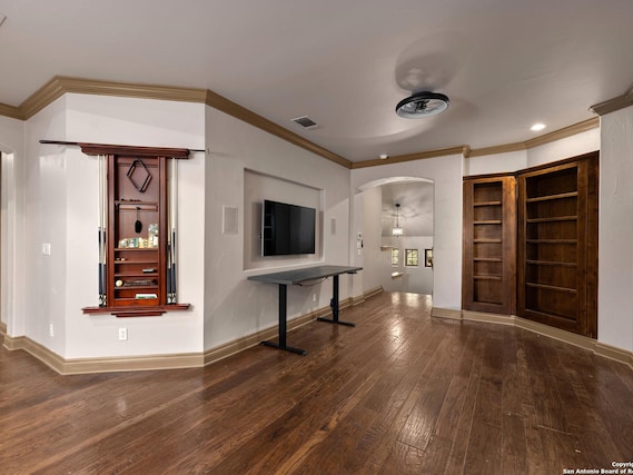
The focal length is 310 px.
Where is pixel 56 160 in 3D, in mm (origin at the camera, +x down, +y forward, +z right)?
(-767, 3013, -2600)

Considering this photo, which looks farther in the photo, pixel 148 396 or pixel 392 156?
pixel 392 156

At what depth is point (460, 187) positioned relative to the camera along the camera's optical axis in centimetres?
510

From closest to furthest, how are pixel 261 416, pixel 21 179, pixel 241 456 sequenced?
pixel 241 456 < pixel 261 416 < pixel 21 179

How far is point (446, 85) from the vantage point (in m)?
3.03

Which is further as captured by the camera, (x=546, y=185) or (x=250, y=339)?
(x=546, y=185)

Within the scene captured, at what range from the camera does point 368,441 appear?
2.05 m

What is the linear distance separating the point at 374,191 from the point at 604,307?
14.3ft

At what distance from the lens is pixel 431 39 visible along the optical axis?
2.34 m

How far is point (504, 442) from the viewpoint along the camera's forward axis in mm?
2086

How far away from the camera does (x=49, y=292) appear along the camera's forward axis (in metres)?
3.11

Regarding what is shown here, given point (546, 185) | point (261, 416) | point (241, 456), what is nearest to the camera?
point (241, 456)

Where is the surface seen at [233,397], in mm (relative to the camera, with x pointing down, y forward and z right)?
(1312, 2544, -689)

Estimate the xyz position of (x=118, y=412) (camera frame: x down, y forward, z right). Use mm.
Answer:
(1300, 2272, -1478)

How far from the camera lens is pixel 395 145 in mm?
4940

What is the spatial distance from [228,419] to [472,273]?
4.29 meters

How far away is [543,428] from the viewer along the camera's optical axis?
2239mm

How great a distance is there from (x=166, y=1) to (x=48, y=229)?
2.60 metres

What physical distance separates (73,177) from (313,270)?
9.66ft

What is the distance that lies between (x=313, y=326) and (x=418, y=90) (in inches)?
132

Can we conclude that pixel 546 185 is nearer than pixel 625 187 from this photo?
No

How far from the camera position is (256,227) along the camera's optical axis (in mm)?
4034

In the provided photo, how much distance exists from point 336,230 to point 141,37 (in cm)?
402
